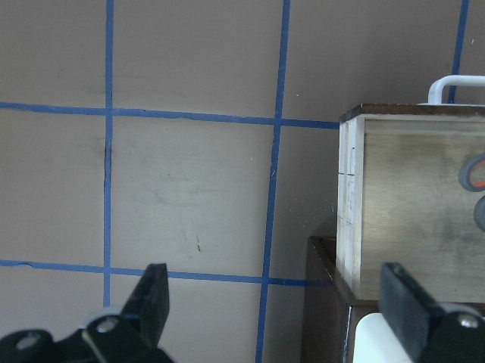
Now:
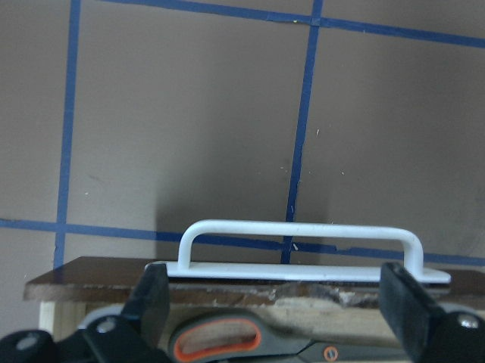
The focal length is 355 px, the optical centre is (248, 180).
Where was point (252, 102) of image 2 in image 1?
[423, 19]
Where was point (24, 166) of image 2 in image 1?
[253, 76]
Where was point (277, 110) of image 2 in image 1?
[442, 24]
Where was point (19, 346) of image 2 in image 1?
on the gripper
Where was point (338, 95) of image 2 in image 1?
out of view
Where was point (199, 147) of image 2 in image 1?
[382, 56]
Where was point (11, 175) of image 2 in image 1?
[243, 83]
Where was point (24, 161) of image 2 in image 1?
[253, 72]
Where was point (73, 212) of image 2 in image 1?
[288, 109]
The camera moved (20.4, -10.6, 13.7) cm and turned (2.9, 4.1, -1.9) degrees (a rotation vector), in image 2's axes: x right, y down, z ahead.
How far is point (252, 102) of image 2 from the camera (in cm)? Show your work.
In image 1: (423, 19)
Lens distortion: small
Corrected for the turn = (423, 19) rotated by (-2.9, -4.1, 1.9) degrees = (394, 50)
Shift in x = 394 - 252 = 142 px
Pixels from centre = 394 - 248 = 146 px
Depth = (focal length * move right - pixels from centre * move ahead) / shift = (355 * 20.4 - 146 * 13.7) / 142 = (7242 - 2000.2) / 142 = 5241.8 / 142 = 36.9 cm
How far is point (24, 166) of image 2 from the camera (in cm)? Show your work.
In image 1: (253, 76)
Lens distortion: small
Corrected for the turn = (253, 76) rotated by (-2.9, -4.1, 1.9) degrees = (231, 95)
Shift in x = 231 - 24 = 207 px
Pixels from centre = 231 - 248 = -17 px
Depth = (focal length * move right - pixels from centre * move ahead) / shift = (355 * 20.4 - (-17) * 13.7) / 207 = (7242 - (-232.9)) / 207 = 7474.9 / 207 = 36.1 cm
